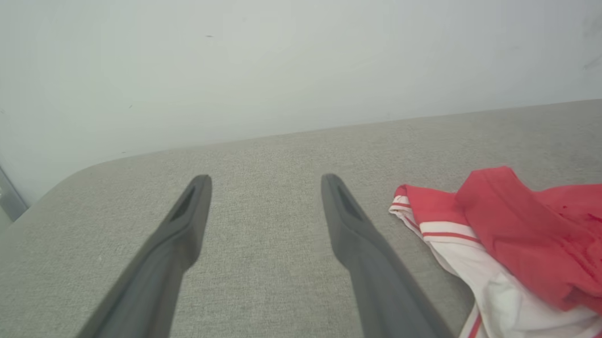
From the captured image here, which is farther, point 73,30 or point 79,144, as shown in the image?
point 79,144

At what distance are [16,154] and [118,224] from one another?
0.610 metres

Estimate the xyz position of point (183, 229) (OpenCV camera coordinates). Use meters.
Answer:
(-0.034, 0.018, 0.078)

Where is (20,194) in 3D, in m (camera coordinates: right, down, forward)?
(-0.776, 0.071, 0.679)

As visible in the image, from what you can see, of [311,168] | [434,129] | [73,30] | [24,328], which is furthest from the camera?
[73,30]

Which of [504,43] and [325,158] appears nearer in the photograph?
[325,158]

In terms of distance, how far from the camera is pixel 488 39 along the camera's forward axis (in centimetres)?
60.2

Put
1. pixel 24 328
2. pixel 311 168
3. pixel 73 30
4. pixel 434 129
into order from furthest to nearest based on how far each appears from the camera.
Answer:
pixel 73 30 > pixel 434 129 > pixel 311 168 > pixel 24 328

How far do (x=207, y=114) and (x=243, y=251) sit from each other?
1.464 ft

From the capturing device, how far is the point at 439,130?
1.409 ft

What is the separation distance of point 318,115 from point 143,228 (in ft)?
1.497

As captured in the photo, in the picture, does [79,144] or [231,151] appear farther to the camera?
[79,144]

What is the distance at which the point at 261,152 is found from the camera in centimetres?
42.1

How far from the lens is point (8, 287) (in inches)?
9.39

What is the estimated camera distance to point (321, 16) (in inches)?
21.27

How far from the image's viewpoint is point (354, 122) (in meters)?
0.666

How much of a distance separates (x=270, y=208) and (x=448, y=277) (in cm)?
17.2

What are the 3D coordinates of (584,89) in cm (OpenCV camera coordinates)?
(68.4, -19.3, 68.4)

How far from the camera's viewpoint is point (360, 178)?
0.332m

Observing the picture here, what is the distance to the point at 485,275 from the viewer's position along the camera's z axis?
0.204m

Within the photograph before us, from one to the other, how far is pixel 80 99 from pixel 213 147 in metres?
0.379

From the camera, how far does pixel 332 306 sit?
0.209m

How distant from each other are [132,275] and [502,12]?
76.8 cm
